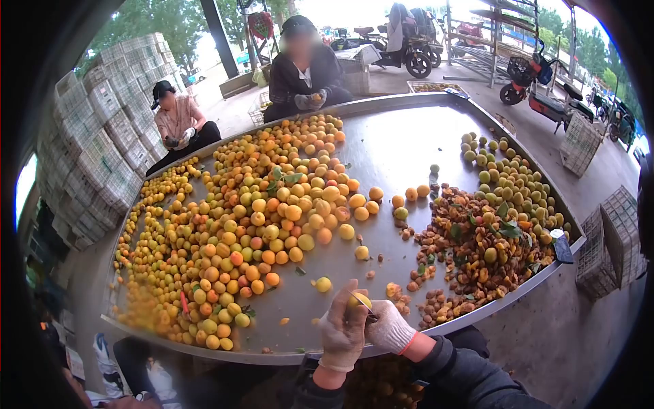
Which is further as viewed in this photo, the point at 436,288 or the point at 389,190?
the point at 389,190

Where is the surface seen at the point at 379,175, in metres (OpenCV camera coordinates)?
(0.151, -0.111, 0.726)

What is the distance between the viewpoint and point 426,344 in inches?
10.36

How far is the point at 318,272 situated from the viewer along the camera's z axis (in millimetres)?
539

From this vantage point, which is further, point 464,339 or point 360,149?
point 360,149

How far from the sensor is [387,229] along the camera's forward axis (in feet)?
1.922

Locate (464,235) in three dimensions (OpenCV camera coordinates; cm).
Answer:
(35.1, 8.1, 49.7)

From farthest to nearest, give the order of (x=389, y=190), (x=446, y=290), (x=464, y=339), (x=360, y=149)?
(x=360, y=149) → (x=389, y=190) → (x=446, y=290) → (x=464, y=339)

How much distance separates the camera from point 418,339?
0.906 ft

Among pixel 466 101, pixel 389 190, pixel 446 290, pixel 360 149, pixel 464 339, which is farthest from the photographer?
pixel 466 101

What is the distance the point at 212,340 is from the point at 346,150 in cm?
81.7

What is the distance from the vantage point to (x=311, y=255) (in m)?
0.572

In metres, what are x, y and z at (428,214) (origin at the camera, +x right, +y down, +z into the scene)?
(0.276, 0.024, 0.588)

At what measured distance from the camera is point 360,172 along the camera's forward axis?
2.452ft

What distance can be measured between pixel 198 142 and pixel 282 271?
139.7 cm

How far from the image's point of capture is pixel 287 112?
102.7cm

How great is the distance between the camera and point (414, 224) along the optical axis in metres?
0.575

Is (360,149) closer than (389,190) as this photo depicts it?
No

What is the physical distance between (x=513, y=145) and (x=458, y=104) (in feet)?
1.430

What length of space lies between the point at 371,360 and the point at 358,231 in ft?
1.390

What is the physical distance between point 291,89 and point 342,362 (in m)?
1.226

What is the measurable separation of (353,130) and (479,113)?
0.740 meters

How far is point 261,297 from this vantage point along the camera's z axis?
20.09 inches
